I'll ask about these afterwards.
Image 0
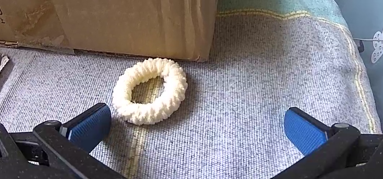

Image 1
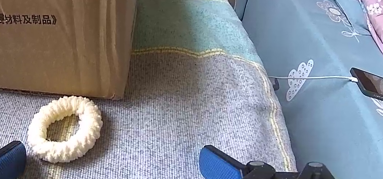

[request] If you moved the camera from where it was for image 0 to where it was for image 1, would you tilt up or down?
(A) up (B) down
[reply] A
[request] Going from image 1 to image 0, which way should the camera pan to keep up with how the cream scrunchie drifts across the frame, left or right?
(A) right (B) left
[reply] A
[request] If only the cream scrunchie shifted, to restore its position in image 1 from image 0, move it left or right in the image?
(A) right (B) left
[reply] B
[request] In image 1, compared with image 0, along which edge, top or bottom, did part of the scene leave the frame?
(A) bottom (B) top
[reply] A
